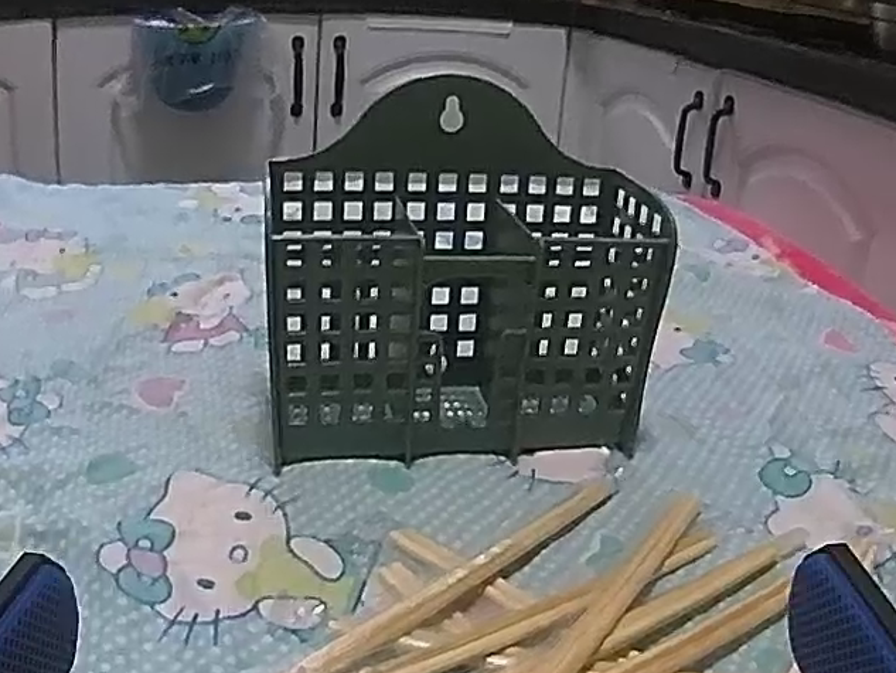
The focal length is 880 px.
width of the dark green perforated utensil caddy at [464, 288] - 176 millimeters
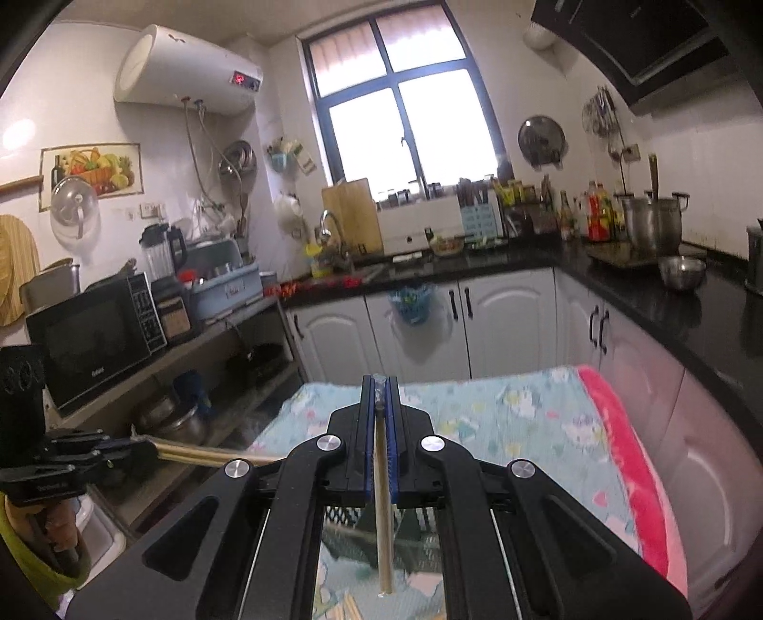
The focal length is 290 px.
width of the basket at [411, 302] - 140 millimeters
